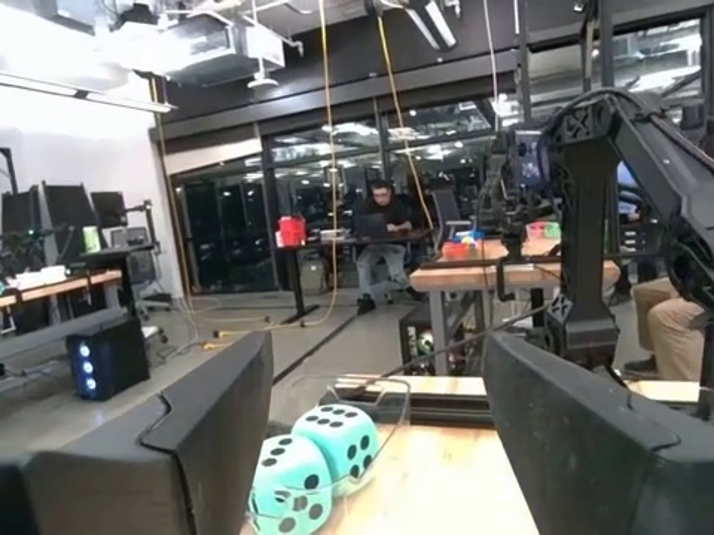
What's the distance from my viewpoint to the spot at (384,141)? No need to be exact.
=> 486 cm
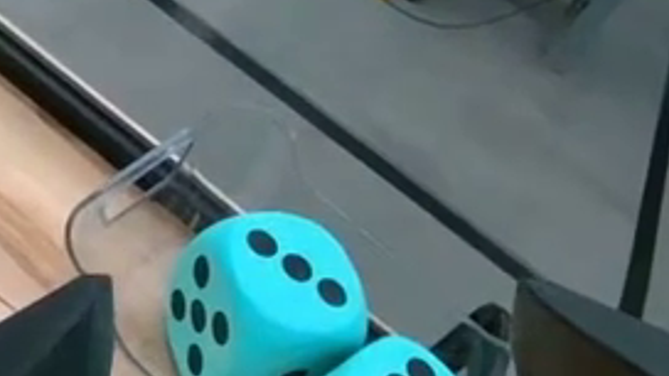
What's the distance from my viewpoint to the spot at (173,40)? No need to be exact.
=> 210 cm
